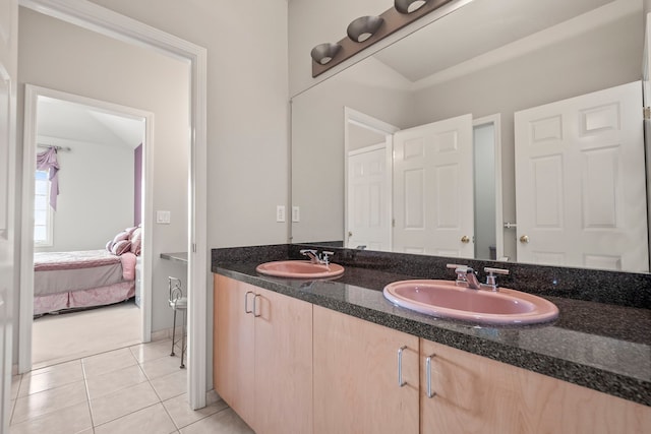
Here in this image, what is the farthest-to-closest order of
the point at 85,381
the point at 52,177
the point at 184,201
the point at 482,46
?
the point at 52,177 > the point at 184,201 > the point at 85,381 > the point at 482,46

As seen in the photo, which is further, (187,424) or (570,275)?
(187,424)

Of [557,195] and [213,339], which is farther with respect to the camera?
[213,339]

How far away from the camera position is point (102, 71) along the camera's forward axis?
2.66m

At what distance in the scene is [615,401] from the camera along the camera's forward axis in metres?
0.50

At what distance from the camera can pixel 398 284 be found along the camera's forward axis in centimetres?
110

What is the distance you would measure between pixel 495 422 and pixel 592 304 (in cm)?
56

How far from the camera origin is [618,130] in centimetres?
92

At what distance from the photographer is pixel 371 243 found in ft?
5.41

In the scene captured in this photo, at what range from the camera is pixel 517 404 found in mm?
601

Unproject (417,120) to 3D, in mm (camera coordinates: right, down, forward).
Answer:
(466, -489, 1470)

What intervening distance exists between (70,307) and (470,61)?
4631 mm

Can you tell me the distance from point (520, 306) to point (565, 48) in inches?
36.1

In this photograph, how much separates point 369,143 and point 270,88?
2.75 feet

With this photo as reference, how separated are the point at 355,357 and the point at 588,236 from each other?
878 mm

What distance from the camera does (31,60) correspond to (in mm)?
2264

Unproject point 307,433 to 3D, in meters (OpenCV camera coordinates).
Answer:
(-0.07, 0.82, 1.10)

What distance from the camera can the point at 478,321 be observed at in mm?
717

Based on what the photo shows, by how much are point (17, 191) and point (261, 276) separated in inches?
82.4

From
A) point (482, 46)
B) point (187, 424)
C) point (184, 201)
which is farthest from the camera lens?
point (184, 201)

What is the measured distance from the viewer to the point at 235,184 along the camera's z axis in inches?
71.7

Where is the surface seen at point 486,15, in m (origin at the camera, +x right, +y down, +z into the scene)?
(0.68, -0.84, 1.22)
